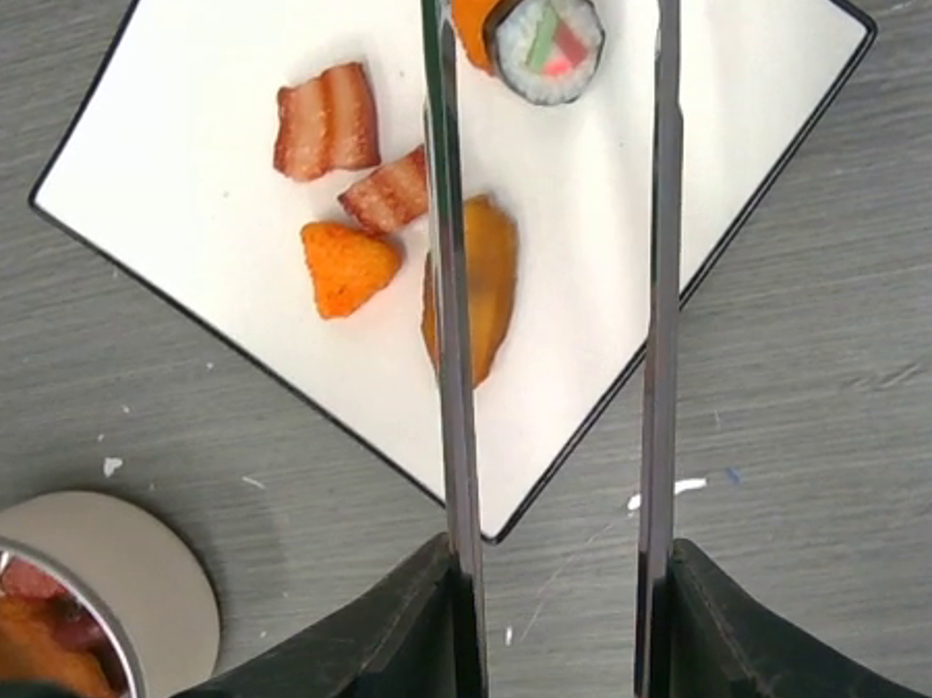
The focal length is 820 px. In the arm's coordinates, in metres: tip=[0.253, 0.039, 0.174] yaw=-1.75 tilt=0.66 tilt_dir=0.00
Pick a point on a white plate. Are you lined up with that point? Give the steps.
White plate: at (158, 179)
Going straight down, the gripper lands at: (626, 402)
Error right in the image ≈ -0.168 m
Error up in the image ≈ 0.081 m
Image right, in the arm's axes = (cos(yaw), sin(yaw)) = (cos(-1.75), sin(-1.75)) = (-0.178, -0.984)
Image up, in the arm's axes = (-sin(yaw), cos(yaw)) = (0.984, -0.178)
Move = error right × image right + error up × image up = -0.168 × (-0.178, -0.984) + 0.081 × (0.984, -0.178) = (0.110, 0.151) m
New position = tip + move = (0.253, 0.039) + (0.110, 0.151) = (0.363, 0.190) m
Distance to move = √(0.110² + 0.151²) = 0.187 m
Lined up (within 0.02 m)? 0.187 ≥ 0.02, so no
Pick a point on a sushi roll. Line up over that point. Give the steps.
Sushi roll: at (545, 38)
Going straight down, the gripper lands at: (626, 402)
Error right in the image ≈ -0.024 m
Error up in the image ≈ 0.119 m
Image right, in the arm's axes = (cos(yaw), sin(yaw)) = (cos(-1.75), sin(-1.75)) = (-0.178, -0.984)
Image up, in the arm's axes = (-sin(yaw), cos(yaw)) = (0.984, -0.178)
Move = error right × image right + error up × image up = -0.024 × (-0.178, -0.984) + 0.119 × (0.984, -0.178) = (0.121, 0.002) m
New position = tip + move = (0.253, 0.039) + (0.121, 0.002) = (0.374, 0.041) m
Distance to move = √(0.121² + 0.002²) = 0.121 m
Already lined up (within 0.02 m)? 0.121 ≥ 0.02, so no
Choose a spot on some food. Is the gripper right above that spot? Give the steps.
Food: at (328, 112)
Going straight down, the gripper lands at: (626, 402)
Error right in the image ≈ -0.101 m
Error up in the image ≈ 0.102 m
Image right, in the arm's axes = (cos(yaw), sin(yaw)) = (cos(-1.75), sin(-1.75)) = (-0.178, -0.984)
Image up, in the arm's axes = (-sin(yaw), cos(yaw)) = (0.984, -0.178)
Move = error right × image right + error up × image up = -0.101 × (-0.178, -0.984) + 0.102 × (0.984, -0.178) = (0.118, 0.081) m
New position = tip + move = (0.253, 0.039) + (0.118, 0.081) = (0.371, 0.120) m
Distance to move = √(0.118² + 0.081²) = 0.143 m
Lined up (within 0.02 m)? 0.143 ≥ 0.02, so no
